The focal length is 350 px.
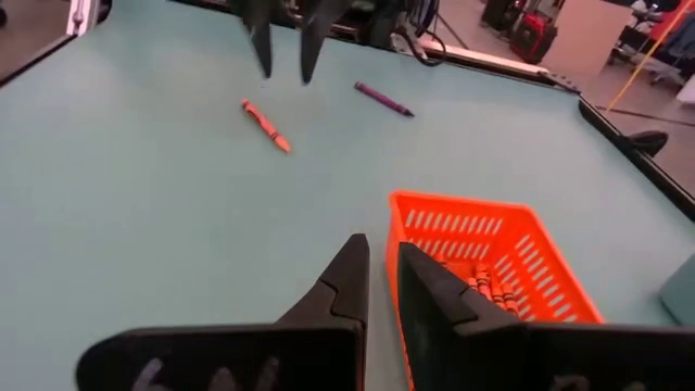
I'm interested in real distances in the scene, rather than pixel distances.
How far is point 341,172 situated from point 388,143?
80 mm

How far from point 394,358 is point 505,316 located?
0.548ft

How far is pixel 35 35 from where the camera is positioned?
1.237ft

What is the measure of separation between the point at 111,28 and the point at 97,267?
354 millimetres

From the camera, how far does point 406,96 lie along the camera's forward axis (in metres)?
0.47

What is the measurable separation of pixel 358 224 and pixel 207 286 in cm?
12.1

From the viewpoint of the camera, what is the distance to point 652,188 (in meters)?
0.45

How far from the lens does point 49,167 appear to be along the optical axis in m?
0.25

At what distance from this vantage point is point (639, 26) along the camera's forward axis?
4161 mm

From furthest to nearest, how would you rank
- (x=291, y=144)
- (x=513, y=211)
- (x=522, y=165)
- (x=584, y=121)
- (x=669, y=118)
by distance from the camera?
1. (x=669, y=118)
2. (x=584, y=121)
3. (x=522, y=165)
4. (x=291, y=144)
5. (x=513, y=211)

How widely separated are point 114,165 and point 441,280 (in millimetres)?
283

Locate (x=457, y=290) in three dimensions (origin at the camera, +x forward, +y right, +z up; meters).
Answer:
(0.072, 0.021, -0.019)

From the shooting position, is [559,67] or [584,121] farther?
[559,67]

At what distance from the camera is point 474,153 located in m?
0.41

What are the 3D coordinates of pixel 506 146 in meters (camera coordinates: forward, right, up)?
(0.438, 0.191, 0.065)

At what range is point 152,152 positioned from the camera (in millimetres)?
288

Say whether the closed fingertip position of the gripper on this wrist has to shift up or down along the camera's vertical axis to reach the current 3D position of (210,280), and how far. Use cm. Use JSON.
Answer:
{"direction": "down", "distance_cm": 3.3}

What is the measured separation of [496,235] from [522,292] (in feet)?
0.14

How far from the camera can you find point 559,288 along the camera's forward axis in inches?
8.57

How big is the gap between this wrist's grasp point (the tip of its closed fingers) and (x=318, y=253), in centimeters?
15.1

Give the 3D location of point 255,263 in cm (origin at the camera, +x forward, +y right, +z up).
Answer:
(23.6, -6.5, -4.4)

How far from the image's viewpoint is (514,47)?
3716 millimetres

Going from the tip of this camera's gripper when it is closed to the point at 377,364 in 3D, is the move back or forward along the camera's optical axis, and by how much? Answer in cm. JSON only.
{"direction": "forward", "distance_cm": 9.7}

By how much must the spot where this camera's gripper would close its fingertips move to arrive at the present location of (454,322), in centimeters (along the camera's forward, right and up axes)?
(-4.7, 0.7, -0.3)

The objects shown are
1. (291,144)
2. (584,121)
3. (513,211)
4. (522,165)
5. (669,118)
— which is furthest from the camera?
(669,118)

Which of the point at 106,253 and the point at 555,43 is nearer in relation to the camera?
the point at 106,253
